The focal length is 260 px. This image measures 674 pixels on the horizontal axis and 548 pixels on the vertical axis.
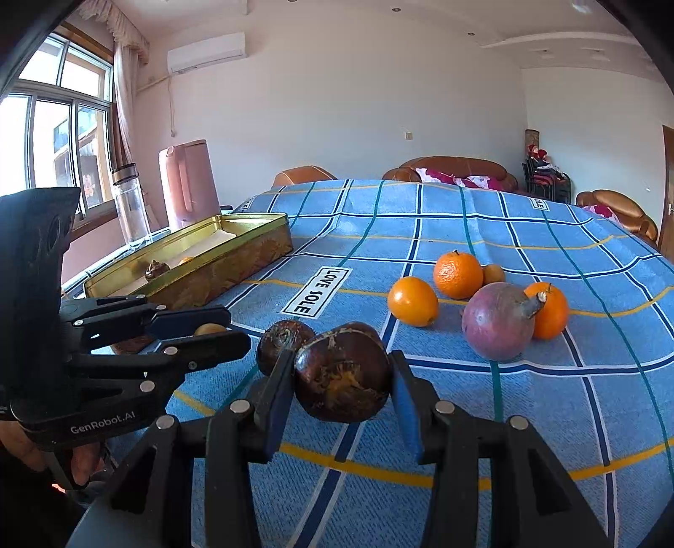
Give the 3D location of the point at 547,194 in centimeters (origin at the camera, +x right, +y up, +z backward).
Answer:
(289.6, 133.3, -255.1)

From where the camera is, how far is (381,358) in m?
0.103

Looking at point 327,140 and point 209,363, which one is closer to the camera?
point 209,363

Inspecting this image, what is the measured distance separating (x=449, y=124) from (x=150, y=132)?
3.419 m

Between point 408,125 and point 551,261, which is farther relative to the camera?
point 408,125

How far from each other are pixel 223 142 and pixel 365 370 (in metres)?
2.693

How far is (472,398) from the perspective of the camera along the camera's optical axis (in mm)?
125

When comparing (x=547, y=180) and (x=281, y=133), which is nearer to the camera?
(x=281, y=133)

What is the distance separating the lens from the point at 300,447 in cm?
11.3

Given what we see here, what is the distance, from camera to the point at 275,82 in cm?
189.1

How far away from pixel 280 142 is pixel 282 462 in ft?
8.806

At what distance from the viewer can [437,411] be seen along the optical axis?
7.3 cm

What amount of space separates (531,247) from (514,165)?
13.652 ft

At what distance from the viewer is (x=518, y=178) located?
3.115 m

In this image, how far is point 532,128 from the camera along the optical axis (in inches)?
109.18

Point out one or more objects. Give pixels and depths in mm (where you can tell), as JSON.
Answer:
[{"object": "small yellow fruit", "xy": [493, 274], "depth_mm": 206}, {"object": "dark brown wrinkled fruit", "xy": [343, 380], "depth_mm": 98}, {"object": "pink jug", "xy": [188, 181], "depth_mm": 447}, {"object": "clear bottle", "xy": [131, 202]}, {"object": "purple fruit", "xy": [497, 321], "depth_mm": 130}]

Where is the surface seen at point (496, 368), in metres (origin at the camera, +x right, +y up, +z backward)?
(0.102, -0.051, -0.141)

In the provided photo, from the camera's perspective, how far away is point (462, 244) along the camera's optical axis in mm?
327
